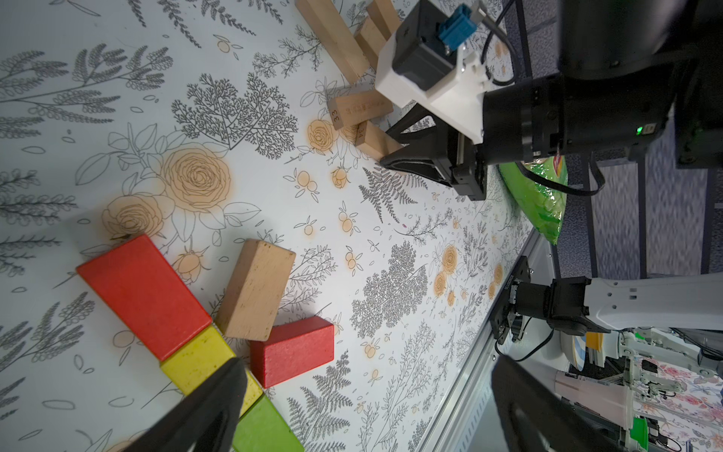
Out of the green block located at [264, 434] and the red block located at [131, 277], closest to the camera is the red block.
The estimated width of the plain block located at [262, 270] is 38 mm.
The estimated length of the red block located at [131, 277] is 58 mm.
